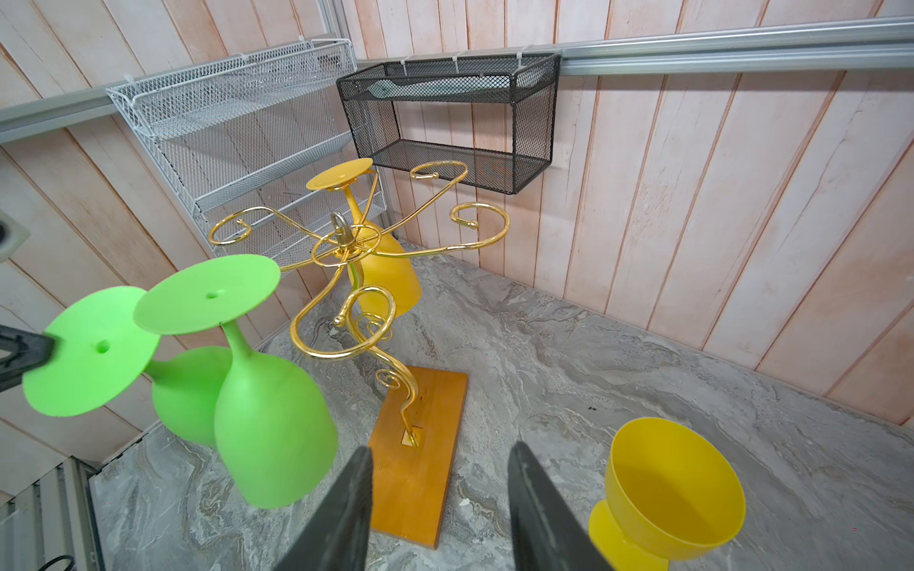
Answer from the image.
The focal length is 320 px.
**Question:** What lateral offset separates the yellow cup near (678, 484) from the gripper's fingertips?
[A] 210 millimetres left [B] 210 millimetres right
**Answer:** B

**Question:** How much higher or lower than the tool line is the yellow cup near (678, 484), as seen by the wrist camera?
[A] 187 millimetres down [B] 187 millimetres up
**Answer:** A

**Question:** The yellow cup near (678, 484): how far in front of the fingers, along the direction the hand points?
[A] 478 millimetres [B] 235 millimetres [C] 116 millimetres
**Answer:** C

